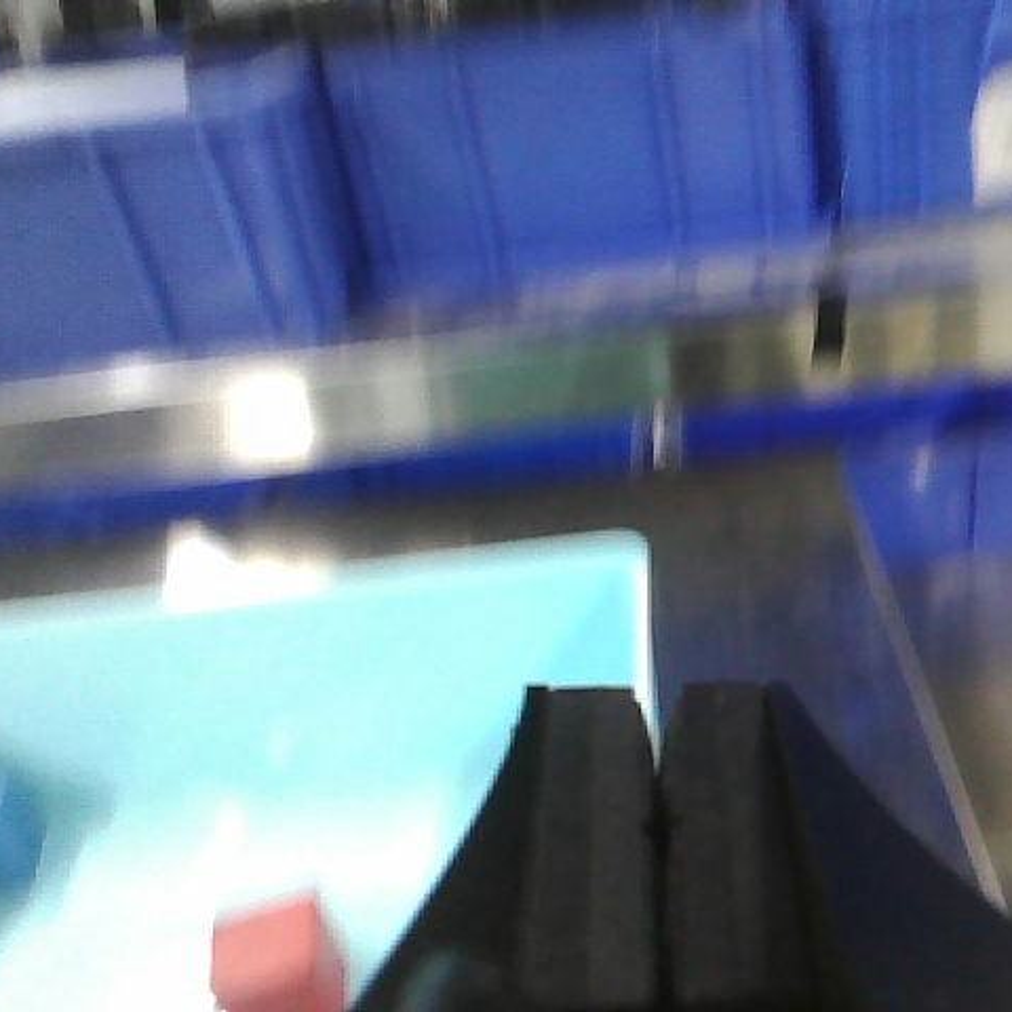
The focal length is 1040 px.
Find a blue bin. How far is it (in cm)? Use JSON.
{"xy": [519, 152], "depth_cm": 72.9}
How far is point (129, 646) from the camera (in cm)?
41.5
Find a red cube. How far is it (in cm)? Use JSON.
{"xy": [277, 954], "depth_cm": 33.5}
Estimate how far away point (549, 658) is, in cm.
41.9
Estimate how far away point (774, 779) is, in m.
0.096
